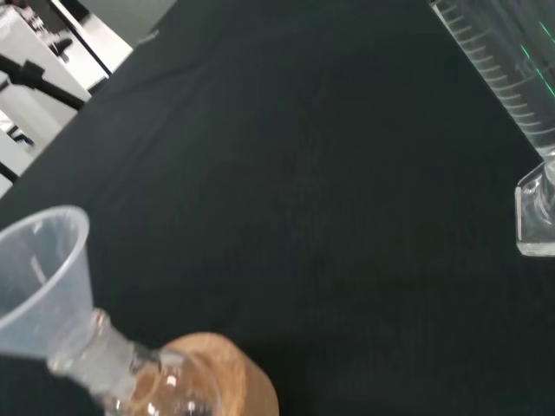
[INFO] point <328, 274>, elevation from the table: 0.0 cm.
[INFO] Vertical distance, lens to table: 20.4 cm.
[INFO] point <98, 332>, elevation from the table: 9.6 cm.
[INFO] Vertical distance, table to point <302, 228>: 0.0 cm.
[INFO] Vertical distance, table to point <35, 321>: 11.8 cm.
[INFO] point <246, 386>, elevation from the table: 3.0 cm.
